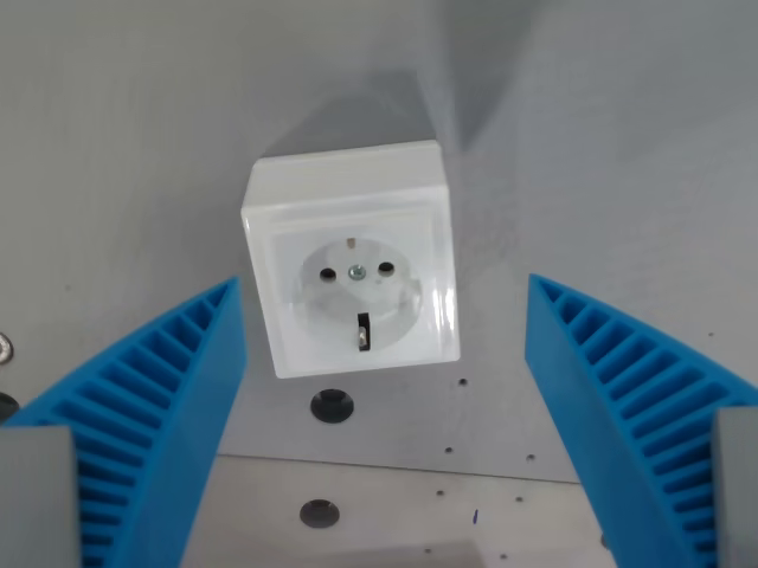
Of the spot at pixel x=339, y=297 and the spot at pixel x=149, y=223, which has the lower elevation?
spot at pixel x=149, y=223
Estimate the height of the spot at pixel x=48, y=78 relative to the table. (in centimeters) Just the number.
0.0
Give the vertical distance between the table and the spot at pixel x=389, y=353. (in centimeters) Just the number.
4.9
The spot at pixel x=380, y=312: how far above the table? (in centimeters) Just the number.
3.6
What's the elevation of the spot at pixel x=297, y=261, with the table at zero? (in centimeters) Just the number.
4.9
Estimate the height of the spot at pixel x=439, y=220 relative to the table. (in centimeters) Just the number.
4.7
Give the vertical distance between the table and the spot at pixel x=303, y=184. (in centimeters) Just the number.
3.2
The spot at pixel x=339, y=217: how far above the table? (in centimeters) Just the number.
4.9
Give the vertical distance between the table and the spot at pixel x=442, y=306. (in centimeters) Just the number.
4.8
